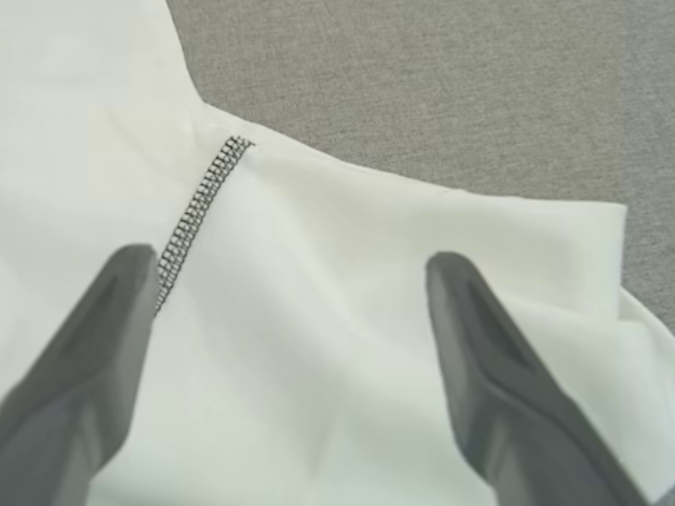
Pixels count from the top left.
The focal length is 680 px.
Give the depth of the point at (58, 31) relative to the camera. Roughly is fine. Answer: It's 10in away.
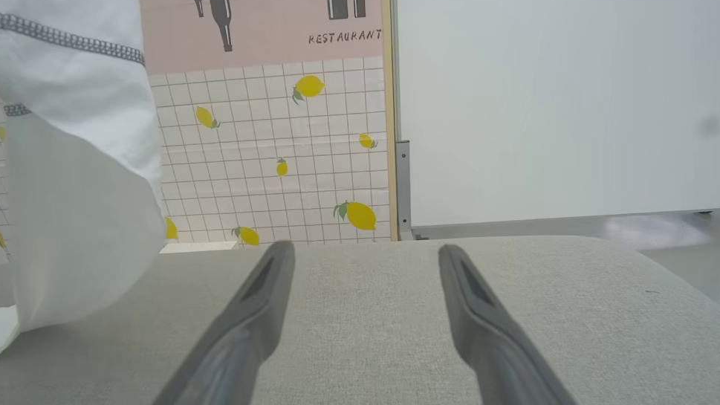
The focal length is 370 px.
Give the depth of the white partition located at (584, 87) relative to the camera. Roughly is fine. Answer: It's 41in away.
